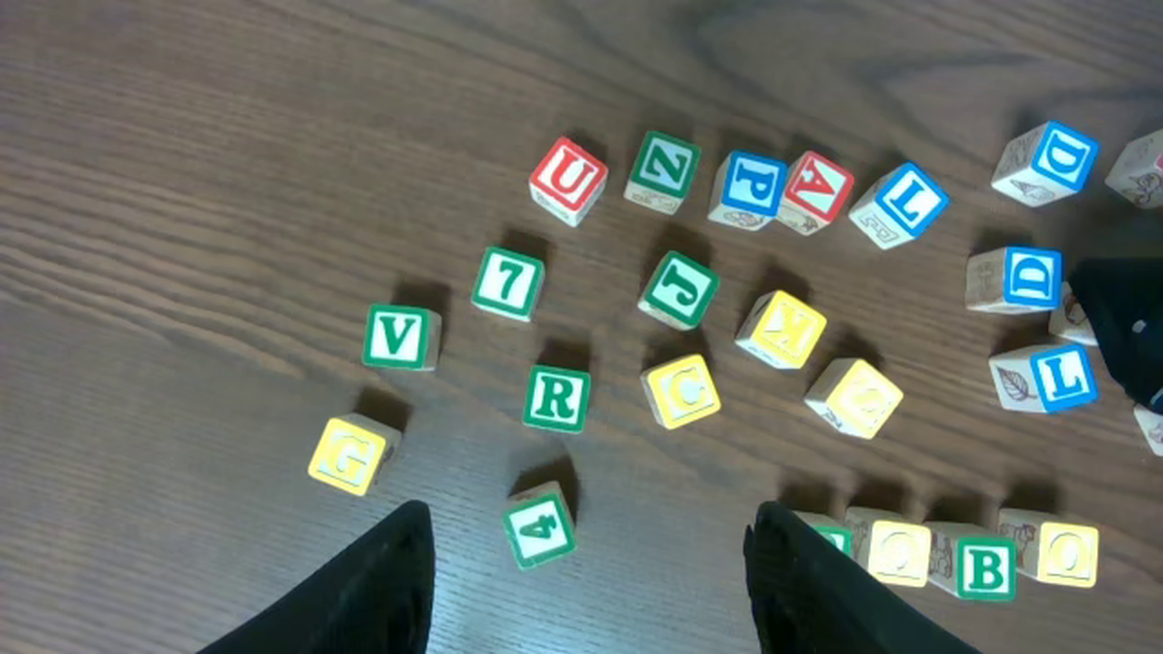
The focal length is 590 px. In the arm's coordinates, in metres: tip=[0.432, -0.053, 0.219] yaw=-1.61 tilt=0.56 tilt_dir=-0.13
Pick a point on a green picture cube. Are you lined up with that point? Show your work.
Green picture cube: at (555, 398)
Where the gripper would land: (560, 436)
Error right in the picture ≈ -0.004 m
Error up in the picture ≈ 0.018 m
Picture right, in the arm's axes = (cos(yaw), sin(yaw)) = (cos(-1.61), sin(-1.61)) = (-0.039, -0.999)
Picture up, in the arm's axes = (-sin(yaw), cos(yaw)) = (0.999, -0.039)
Move = error right × picture right + error up × picture up = -0.004 × (-0.039, -0.999) + 0.018 × (0.999, -0.039) = (0.018, 0.003) m
Goal = tip + move = (0.432, -0.053) + (0.018, 0.003) = (0.450, -0.050) m
Distance to move = √(0.018² + 0.003²) = 0.018 m
Lined up (within 0.02 m)? 0.018 < 0.02, so yes
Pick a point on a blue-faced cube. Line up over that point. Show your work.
Blue-faced cube: at (1047, 157)
Where the gripper would land: (560, 436)
Error right in the picture ≈ 0.253 m
Error up in the picture ≈ 0.147 m
Picture right, in the arm's axes = (cos(yaw), sin(yaw)) = (cos(-1.61), sin(-1.61)) = (-0.039, -0.999)
Picture up, in the arm's axes = (-sin(yaw), cos(yaw)) = (0.999, -0.039)
Move = error right × picture right + error up × picture up = 0.253 × (-0.039, -0.999) + 0.147 × (0.999, -0.039) = (0.137, -0.258) m
Goal = tip + move = (0.432, -0.053) + (0.137, -0.258) = (0.569, -0.311) m
Distance to move = √(0.137² + (-0.258)²) = 0.292 m
Lined up before moving (within 0.02 m)? 0.292 ≥ 0.02, so no
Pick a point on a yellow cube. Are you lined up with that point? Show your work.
Yellow cube: at (676, 382)
Where the gripper would land: (560, 436)
Error right in the picture ≈ 0.056 m
Error up in the picture ≈ 0.027 m
Picture right, in the arm's axes = (cos(yaw), sin(yaw)) = (cos(-1.61), sin(-1.61)) = (-0.039, -0.999)
Picture up, in the arm's axes = (-sin(yaw), cos(yaw)) = (0.999, -0.039)
Move = error right × picture right + error up × picture up = 0.056 × (-0.039, -0.999) + 0.027 × (0.999, -0.039) = (0.025, -0.057) m
Goal = tip + move = (0.432, -0.053) + (0.025, -0.057) = (0.457, -0.110) m
Distance to move = √(0.025² + (-0.057)²) = 0.062 m
Lined up (within 0.02 m)? 0.062 ≥ 0.02, so no
